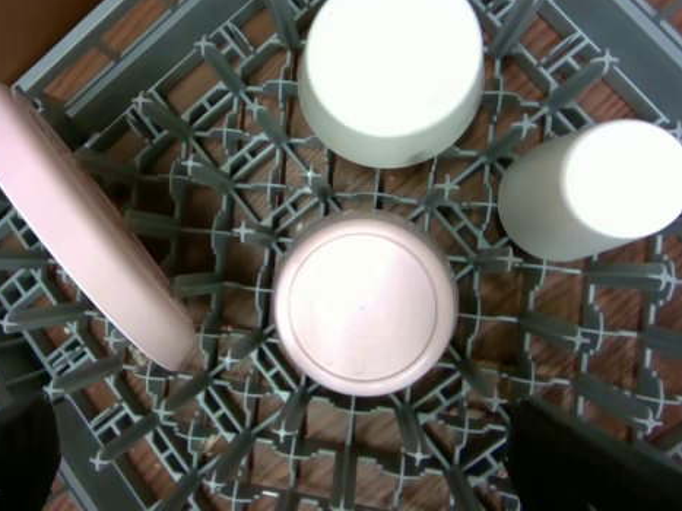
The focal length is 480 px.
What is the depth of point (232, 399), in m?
0.361
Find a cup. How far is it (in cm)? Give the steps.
Pixel: (392, 72)
Endpoints: (300, 76), (482, 76)
Size in pixels = 482 - 300 = 182 px
True size: about 10.2 cm
Depth = focal length * true size / size in pixels = 480 * 10.2 / 182 = 26.9 cm
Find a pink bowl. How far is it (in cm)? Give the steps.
Pixel: (365, 294)
Endpoints: (365, 212), (365, 394)
Size in pixels = 394 - 212 = 182 px
True size: about 10.2 cm
Depth = focal length * true size / size in pixels = 480 * 10.2 / 182 = 26.9 cm
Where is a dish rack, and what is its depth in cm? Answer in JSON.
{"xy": [161, 88], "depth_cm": 37.8}
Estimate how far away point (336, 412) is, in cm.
35.0
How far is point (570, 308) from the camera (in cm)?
32.9
